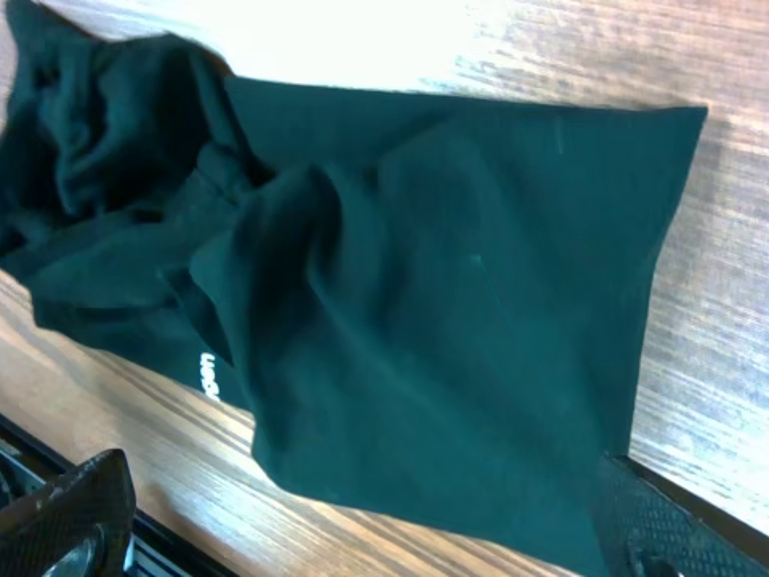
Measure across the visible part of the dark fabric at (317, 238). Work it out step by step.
Physical span ≈ 18.1 cm
Edges: (267, 469), (349, 92)
Span in the image = √((349 - 267)² + (469 - 92)²) = 386 px
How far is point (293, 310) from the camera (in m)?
0.21
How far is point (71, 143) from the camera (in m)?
0.25
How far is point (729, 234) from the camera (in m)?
0.19
